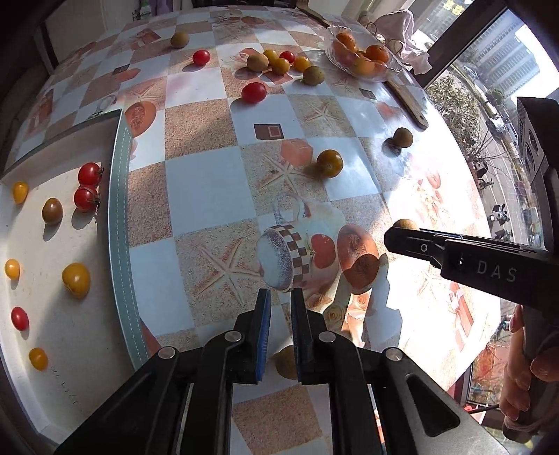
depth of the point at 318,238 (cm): 16.7
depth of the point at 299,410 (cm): 13.2
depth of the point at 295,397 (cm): 13.5
